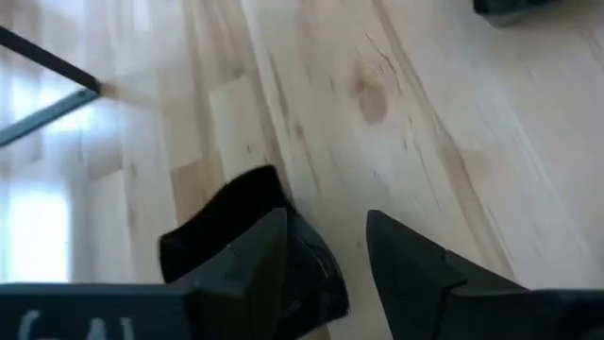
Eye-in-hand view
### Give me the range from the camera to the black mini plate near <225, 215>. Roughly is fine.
8 inches

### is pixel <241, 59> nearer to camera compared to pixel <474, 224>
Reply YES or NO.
NO

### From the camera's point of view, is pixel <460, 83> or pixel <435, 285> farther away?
Pixel <460, 83>

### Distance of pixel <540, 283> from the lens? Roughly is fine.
6 inches

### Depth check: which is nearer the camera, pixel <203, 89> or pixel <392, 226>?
Pixel <392, 226>

